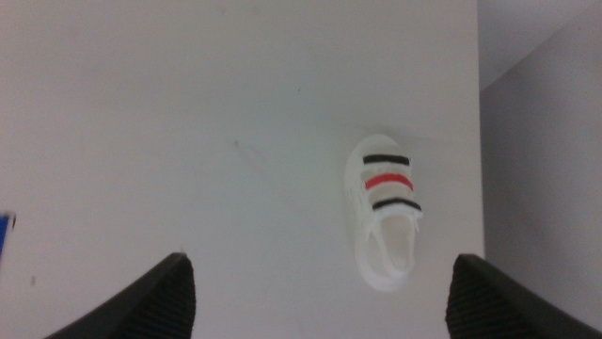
Q: Next: overall length of the shoe located at <385, 212>.
(1) 6 centimeters
(2) 14 centimeters
(3) 3 centimeters
A: (2) 14 centimeters
Q: Please check if the shoe located at <385, 212>'s width goes beyond 3 centimeters.
(1) No
(2) Yes
A: (2) Yes
Q: Compute the depth of the shoe located at <385, 212> in camera coordinates.
(1) 64 centimeters
(2) 21 centimeters
(3) 37 centimeters
A: (3) 37 centimeters
